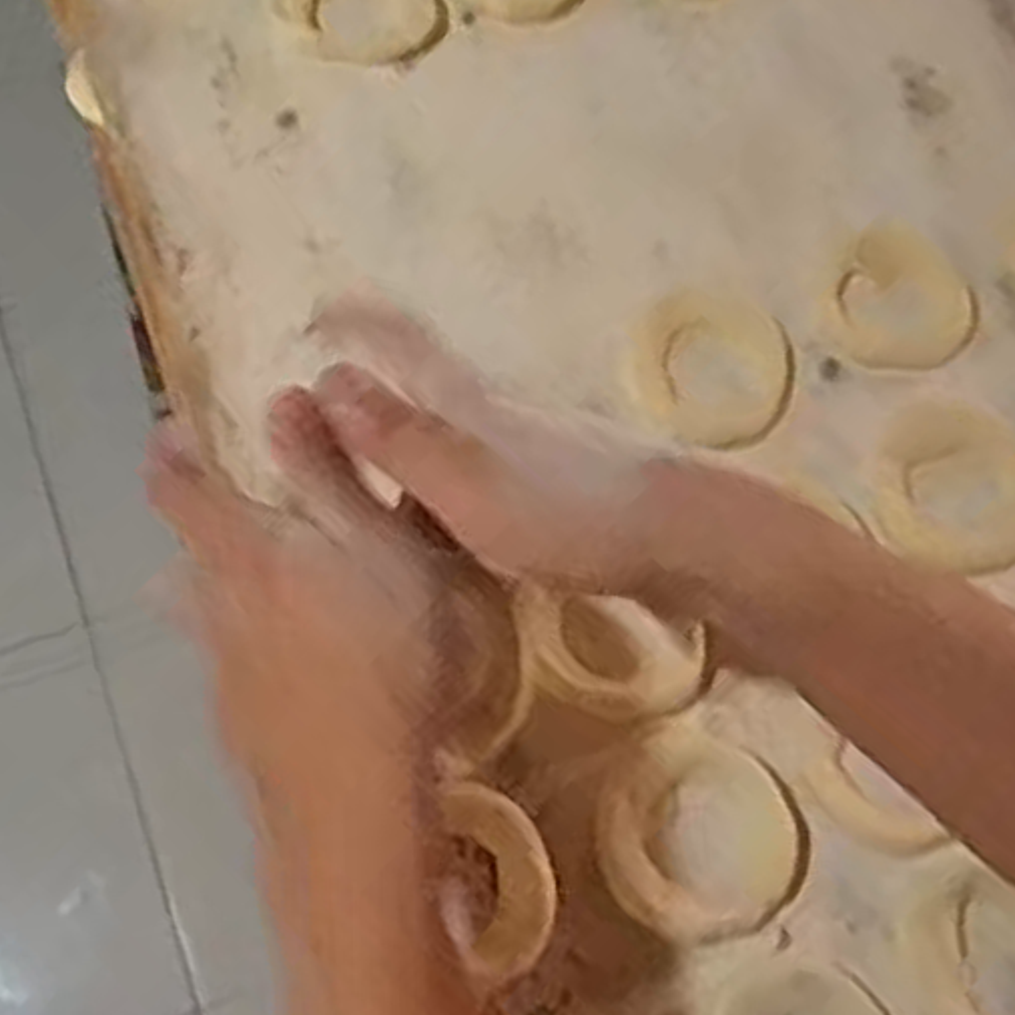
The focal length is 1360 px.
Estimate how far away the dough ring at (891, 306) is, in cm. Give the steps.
Endpoints: (824, 298), (976, 298)
Physical size ≈ 6.3 cm
Size in pixels = 976 - 824 = 152 px
Depth = focal length · physical size / size in pixels = 1360 · 6.3 / 152 = 56.4 cm
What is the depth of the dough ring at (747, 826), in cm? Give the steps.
Endpoints: (688, 718), (688, 944)
Physical size ≈ 7.8 cm
Size in pixels = 944 - 718 = 226 px
Depth = focal length · physical size / size in pixels = 1360 · 7.8 / 226 = 46.9 cm
